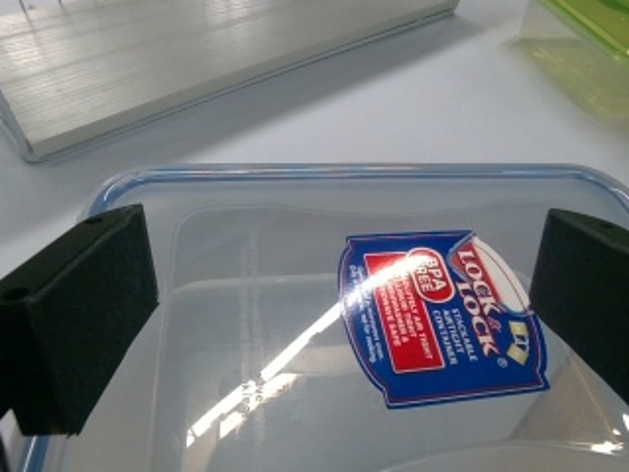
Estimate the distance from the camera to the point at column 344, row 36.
336 millimetres
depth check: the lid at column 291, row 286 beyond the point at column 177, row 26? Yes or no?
no
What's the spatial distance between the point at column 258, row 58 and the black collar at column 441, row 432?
I can't answer that: there isn't a black collar in the photo.
